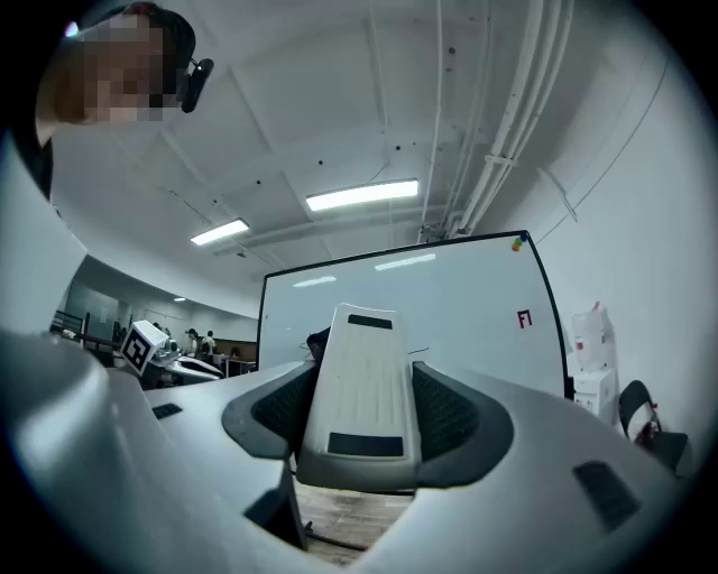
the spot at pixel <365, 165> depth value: 7.2 feet
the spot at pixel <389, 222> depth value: 10.4 feet
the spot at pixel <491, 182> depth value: 4.5 feet
